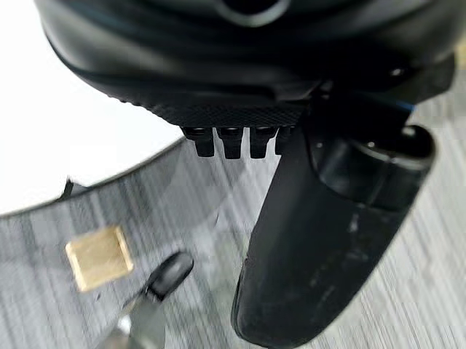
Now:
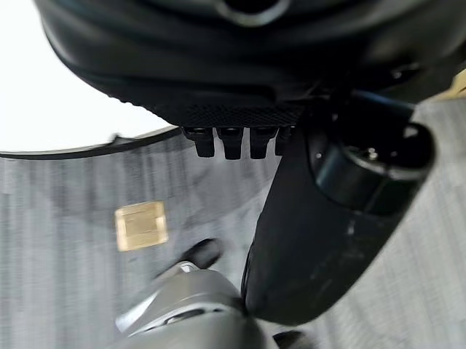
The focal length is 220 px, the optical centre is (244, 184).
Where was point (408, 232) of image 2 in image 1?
hidden
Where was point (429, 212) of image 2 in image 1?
hidden
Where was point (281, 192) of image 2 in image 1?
on the gripper
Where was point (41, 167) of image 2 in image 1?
out of view
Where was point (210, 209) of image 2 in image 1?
[177, 223]
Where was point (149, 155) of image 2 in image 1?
hidden
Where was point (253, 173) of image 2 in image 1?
[216, 178]
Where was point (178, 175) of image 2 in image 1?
[134, 193]
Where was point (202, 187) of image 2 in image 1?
[164, 201]
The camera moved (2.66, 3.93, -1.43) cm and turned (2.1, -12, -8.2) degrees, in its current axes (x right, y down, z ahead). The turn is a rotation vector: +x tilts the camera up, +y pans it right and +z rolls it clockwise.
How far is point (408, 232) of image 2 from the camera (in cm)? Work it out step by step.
Match in image 1: hidden, so can't triangulate
Depth ≈ 68.8 cm
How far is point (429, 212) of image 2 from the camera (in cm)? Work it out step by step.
Match in image 1: hidden, so can't triangulate
Depth ≈ 70.7 cm
